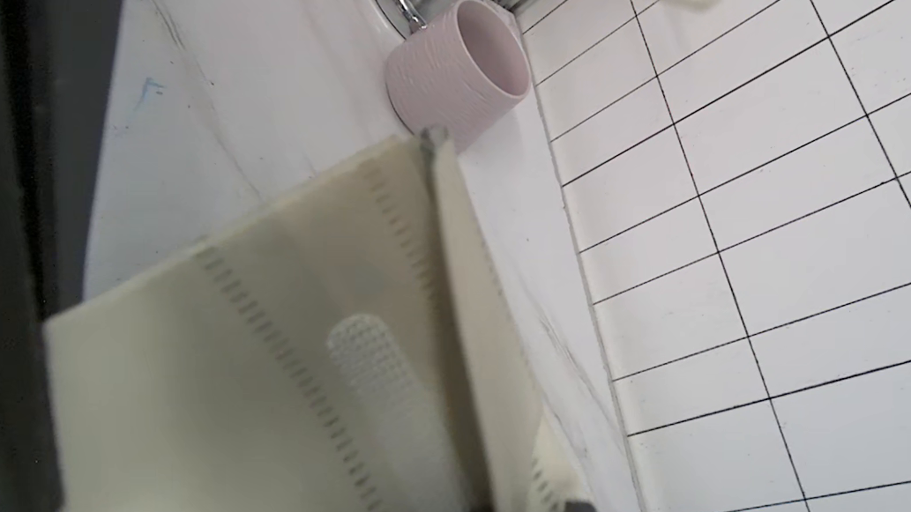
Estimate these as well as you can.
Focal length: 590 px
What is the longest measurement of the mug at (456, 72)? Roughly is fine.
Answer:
~5 in.
